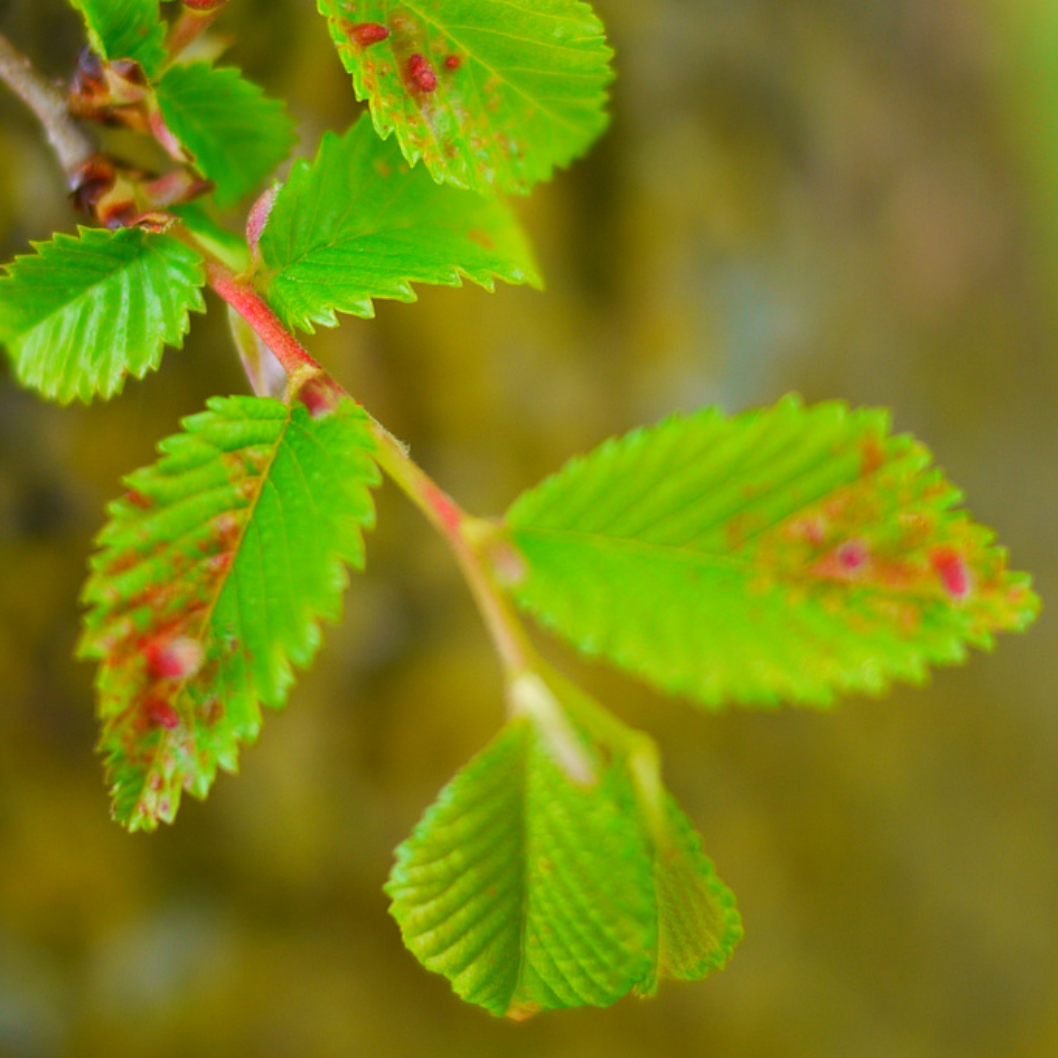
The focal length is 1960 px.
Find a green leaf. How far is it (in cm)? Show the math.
Position in the image: (766, 555)
Opposite edges: (504, 525), (1029, 584)
Span in the image = sqrt((1029 - 504)^2 + (584 - 525)^2) = 528 px
Real span ≈ 3.3 cm
Depth = focal length * real span / span in the image = 1960 * 3.3 / 528 = 12.2 cm
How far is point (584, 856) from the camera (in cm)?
12.1
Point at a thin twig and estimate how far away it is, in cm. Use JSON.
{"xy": [76, 143], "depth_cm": 13.4}
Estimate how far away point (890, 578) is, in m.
0.120
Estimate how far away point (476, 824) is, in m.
0.122
